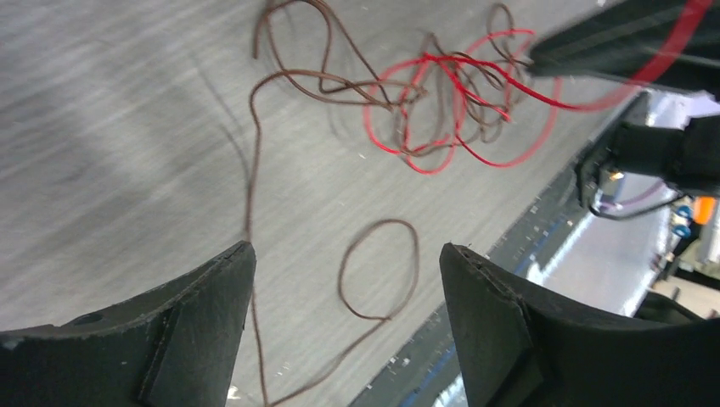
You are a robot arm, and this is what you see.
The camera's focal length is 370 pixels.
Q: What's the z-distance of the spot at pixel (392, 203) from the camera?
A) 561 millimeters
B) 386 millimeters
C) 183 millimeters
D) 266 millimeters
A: D
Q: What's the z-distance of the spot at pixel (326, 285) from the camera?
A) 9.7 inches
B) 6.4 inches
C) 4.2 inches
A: A
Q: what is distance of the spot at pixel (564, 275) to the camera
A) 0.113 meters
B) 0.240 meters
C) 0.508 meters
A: C
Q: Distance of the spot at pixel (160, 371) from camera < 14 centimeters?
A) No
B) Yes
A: B
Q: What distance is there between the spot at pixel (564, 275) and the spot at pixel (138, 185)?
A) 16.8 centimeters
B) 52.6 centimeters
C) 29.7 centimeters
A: B
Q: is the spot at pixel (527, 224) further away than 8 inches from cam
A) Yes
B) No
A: A
